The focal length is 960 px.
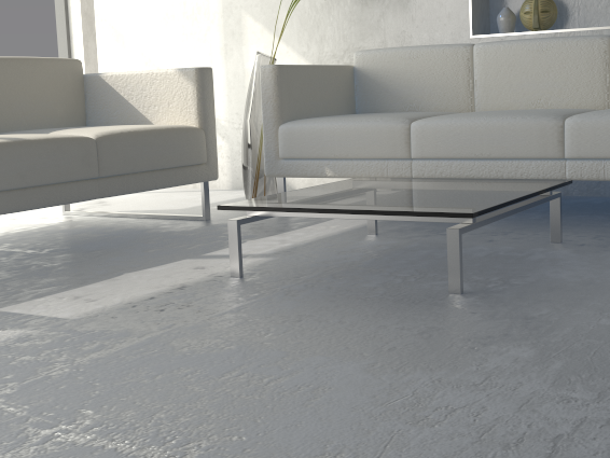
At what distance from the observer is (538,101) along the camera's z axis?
3751 millimetres

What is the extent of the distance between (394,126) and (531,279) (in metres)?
1.24

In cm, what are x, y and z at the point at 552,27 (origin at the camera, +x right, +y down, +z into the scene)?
(109, -89, 413)

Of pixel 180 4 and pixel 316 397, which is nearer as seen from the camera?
pixel 316 397

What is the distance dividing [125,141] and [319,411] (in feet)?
6.70

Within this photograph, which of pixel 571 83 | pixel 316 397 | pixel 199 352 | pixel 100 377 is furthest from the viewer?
pixel 571 83

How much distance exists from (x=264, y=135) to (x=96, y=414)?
7.76 ft

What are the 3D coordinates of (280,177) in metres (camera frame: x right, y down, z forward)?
(-0.09, -0.20, 3.76)

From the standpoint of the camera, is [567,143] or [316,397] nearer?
[316,397]

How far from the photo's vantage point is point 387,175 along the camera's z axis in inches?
138

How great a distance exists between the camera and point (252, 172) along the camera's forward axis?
4221mm

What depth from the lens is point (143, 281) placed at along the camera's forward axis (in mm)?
2552

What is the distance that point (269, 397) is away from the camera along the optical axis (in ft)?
5.03

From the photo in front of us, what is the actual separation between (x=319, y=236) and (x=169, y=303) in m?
1.00

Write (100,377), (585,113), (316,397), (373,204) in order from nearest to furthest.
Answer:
(316,397)
(100,377)
(373,204)
(585,113)

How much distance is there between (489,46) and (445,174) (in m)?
0.76

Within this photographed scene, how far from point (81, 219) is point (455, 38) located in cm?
177

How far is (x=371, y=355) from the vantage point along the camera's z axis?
174cm

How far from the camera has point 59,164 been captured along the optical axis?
3058 millimetres

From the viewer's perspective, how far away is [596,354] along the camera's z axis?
167 centimetres

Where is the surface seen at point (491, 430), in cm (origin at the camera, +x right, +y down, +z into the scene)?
(26, 28, 133)

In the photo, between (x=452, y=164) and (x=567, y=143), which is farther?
(x=452, y=164)

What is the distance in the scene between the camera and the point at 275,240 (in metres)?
3.14
